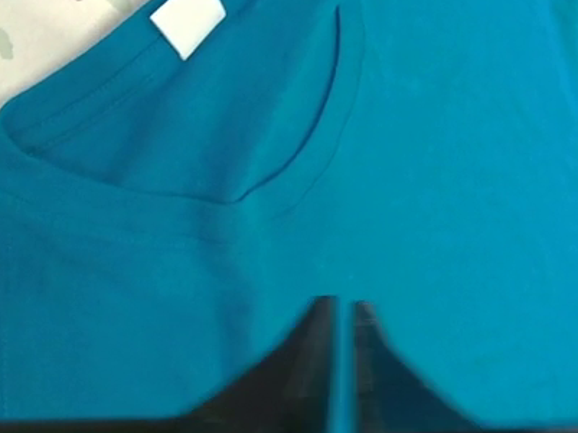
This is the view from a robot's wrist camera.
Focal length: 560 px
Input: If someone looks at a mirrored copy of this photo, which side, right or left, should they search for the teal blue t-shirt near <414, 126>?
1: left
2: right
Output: 1
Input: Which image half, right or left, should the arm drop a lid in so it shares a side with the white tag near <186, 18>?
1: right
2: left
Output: 2
